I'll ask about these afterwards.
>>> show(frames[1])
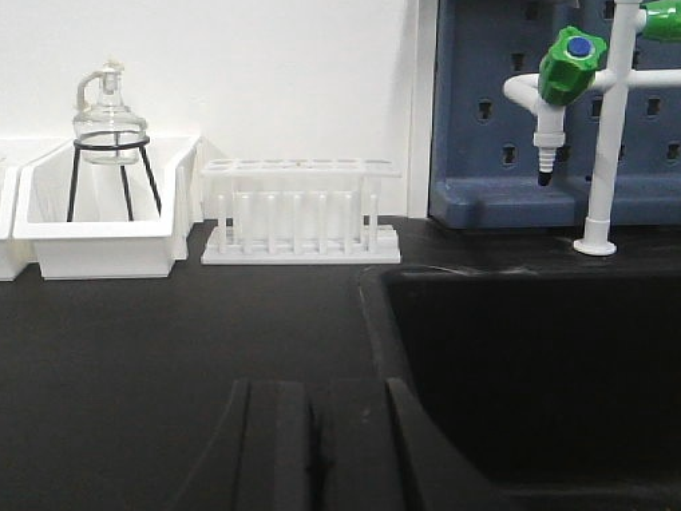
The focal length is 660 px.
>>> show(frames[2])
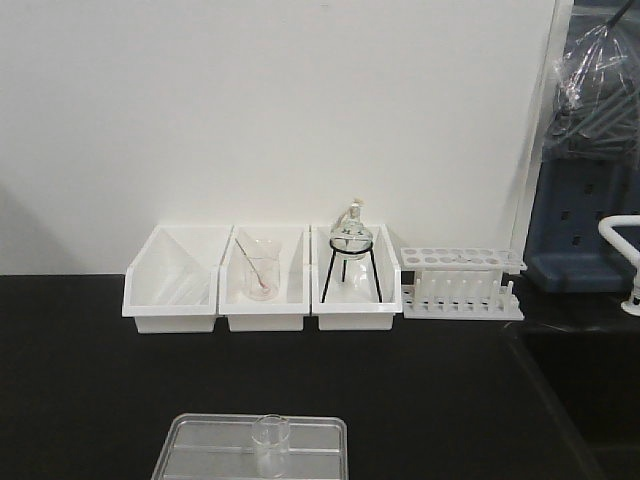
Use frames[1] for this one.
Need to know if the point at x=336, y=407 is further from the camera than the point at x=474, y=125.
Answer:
no
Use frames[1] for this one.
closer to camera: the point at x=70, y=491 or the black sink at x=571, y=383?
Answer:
point at x=70, y=491
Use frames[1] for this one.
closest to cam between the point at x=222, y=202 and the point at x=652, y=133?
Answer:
point at x=222, y=202
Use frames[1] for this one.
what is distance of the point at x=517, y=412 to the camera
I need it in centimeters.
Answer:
75.9
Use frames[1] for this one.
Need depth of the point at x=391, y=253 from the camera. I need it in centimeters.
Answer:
73.5
